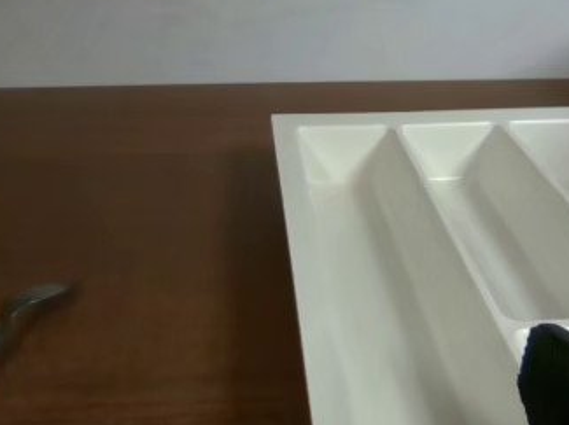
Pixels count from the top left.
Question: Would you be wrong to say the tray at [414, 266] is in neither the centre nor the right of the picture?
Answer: yes

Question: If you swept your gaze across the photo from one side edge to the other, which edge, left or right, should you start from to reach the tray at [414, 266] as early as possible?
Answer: right

